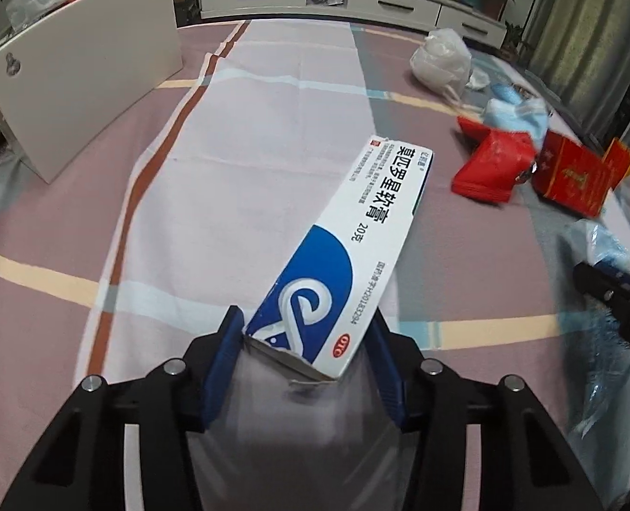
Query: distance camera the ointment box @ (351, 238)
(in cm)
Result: 12.7
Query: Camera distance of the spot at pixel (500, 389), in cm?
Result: 6.6
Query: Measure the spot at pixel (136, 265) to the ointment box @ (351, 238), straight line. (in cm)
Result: 10.8
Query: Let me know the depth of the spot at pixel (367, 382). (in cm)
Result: 11.7
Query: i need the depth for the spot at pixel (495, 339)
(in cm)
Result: 13.1
